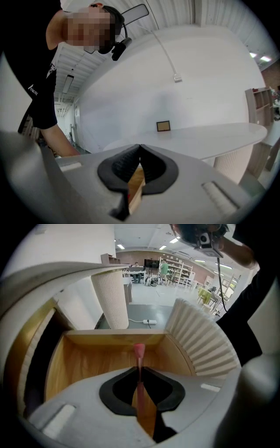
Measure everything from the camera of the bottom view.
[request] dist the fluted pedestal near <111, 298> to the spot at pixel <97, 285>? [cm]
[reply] 16.6cm
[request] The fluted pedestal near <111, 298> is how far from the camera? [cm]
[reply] 52.4cm
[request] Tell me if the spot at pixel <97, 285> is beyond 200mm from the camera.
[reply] yes
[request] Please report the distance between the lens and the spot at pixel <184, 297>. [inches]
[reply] 95.8in
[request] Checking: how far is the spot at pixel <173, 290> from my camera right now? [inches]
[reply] 111.8in
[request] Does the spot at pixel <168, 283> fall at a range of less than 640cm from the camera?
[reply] yes
